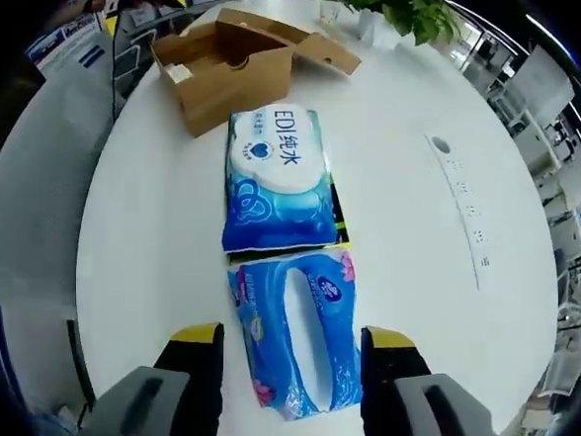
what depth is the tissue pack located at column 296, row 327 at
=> About 12.2 centimetres.
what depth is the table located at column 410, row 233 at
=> About 21.7 centimetres.
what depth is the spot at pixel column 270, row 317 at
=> About 12.2 centimetres.
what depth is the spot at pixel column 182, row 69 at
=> About 22.5 centimetres.
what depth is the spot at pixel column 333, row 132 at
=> About 26.4 centimetres.
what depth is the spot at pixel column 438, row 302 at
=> About 18.8 centimetres.
